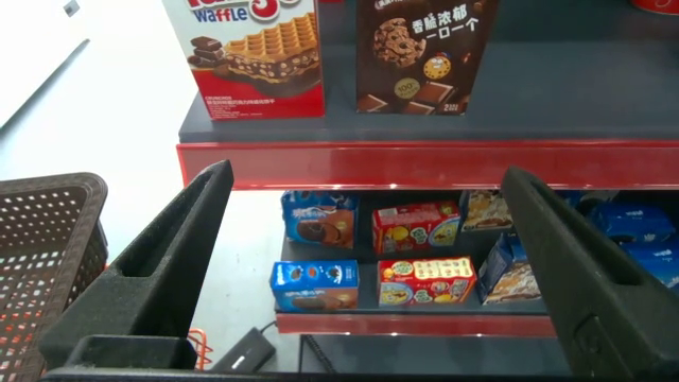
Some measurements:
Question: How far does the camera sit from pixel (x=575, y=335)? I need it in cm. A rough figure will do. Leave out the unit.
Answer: 9

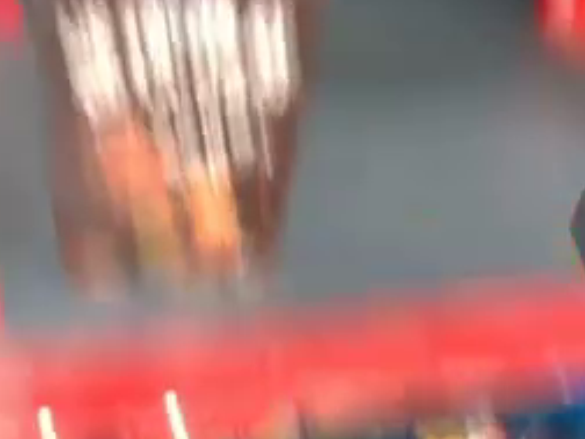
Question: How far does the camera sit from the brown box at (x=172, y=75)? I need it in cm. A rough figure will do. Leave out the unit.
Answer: 25

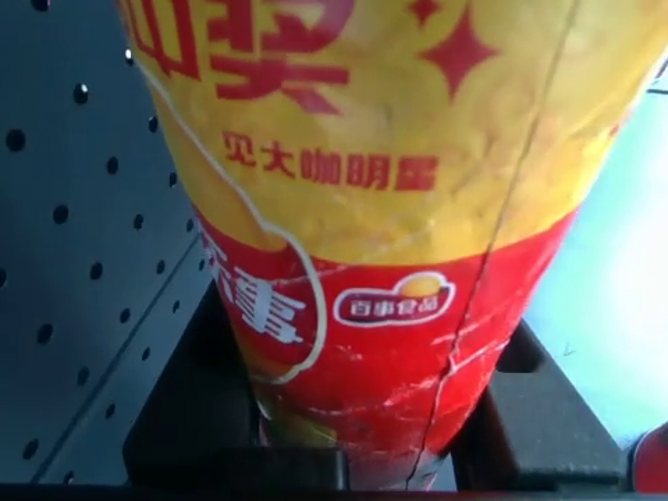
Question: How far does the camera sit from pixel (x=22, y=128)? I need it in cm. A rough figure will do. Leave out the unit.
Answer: 11

